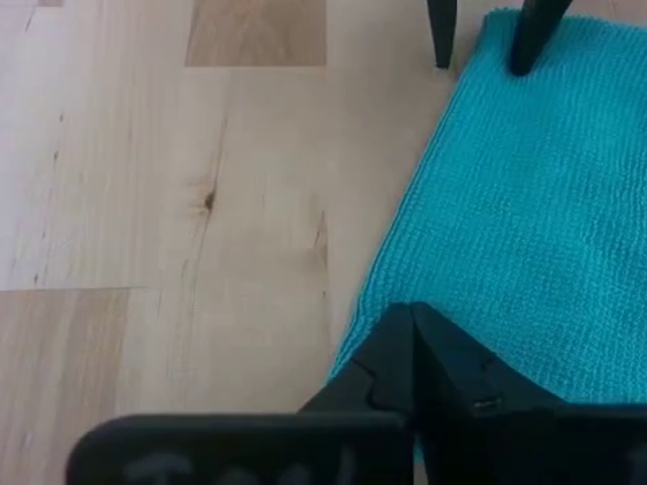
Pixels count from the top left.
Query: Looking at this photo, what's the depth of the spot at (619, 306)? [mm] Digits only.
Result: 105
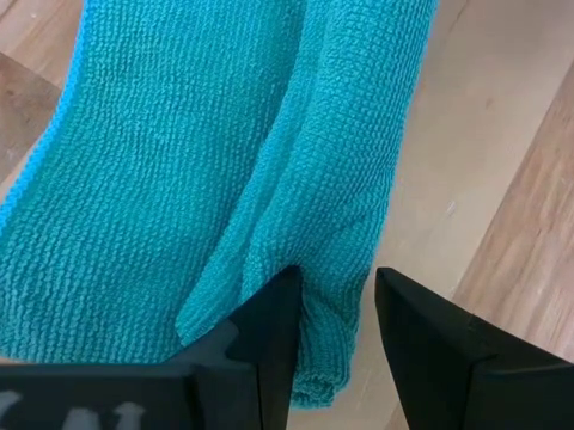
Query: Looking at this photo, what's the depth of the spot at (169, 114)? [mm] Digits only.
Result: 112
